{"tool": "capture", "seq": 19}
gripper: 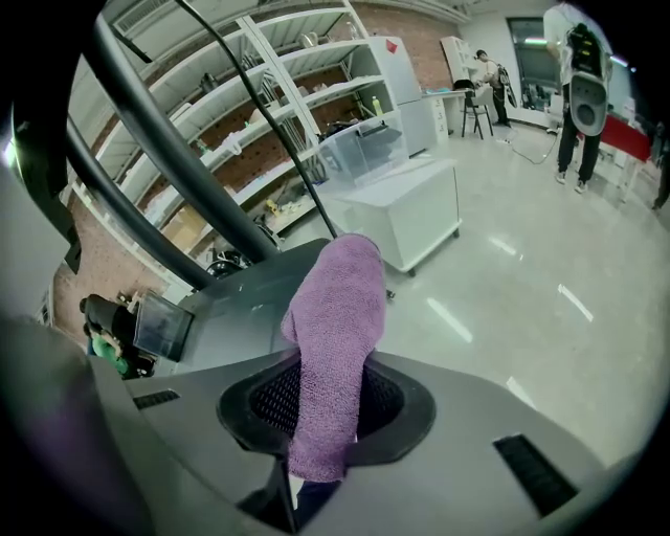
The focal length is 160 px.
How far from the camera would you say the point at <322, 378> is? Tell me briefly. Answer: The point at <322, 378> sits about 2.8 inches away.
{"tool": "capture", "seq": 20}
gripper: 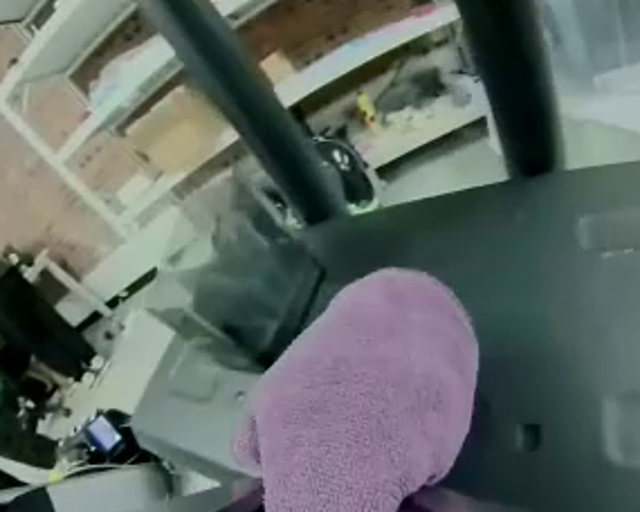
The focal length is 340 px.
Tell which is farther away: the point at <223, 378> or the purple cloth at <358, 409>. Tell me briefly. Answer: The point at <223, 378>, it's more distant.
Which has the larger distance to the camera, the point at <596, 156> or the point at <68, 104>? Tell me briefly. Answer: It's the point at <68, 104>.
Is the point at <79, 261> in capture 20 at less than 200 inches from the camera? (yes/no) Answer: Yes
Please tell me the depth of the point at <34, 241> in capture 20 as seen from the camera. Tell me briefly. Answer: Estimated at 92.5 inches.
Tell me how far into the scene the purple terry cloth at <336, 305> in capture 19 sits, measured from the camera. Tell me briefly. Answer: I'd estimate 3.5 inches.
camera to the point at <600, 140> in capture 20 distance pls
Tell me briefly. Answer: 24.3 inches or so.
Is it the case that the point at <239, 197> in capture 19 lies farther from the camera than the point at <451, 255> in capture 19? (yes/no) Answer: Yes
